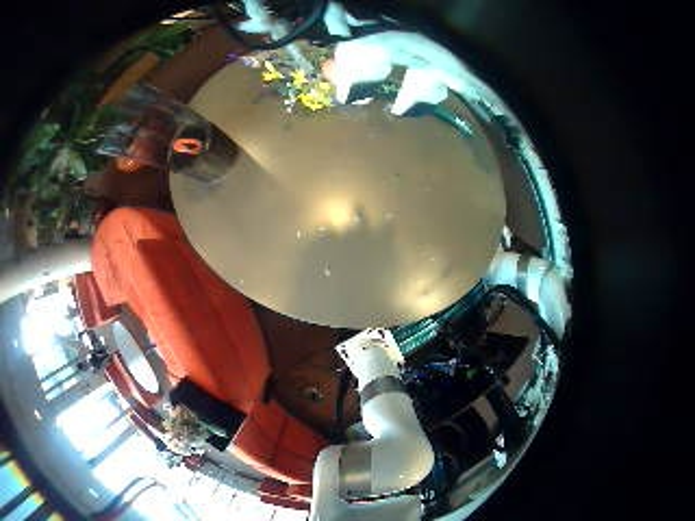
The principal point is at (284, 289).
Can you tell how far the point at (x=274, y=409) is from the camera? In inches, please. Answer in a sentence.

The point at (x=274, y=409) has a depth from the camera of 49.2 in.

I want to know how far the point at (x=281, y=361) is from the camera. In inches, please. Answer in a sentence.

The distance between the lens and the point at (x=281, y=361) is 49.1 in.

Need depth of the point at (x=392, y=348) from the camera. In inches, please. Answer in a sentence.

Along the camera's viewing axis, the point at (x=392, y=348) is 13.4 in out.

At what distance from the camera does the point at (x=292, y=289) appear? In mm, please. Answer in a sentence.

Looking through the camera, the point at (x=292, y=289) is about 316 mm away.

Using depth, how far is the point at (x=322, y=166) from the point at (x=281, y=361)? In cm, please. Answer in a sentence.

The point at (x=322, y=166) and the point at (x=281, y=361) sit about 129.2 cm from each other.

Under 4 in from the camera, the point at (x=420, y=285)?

no

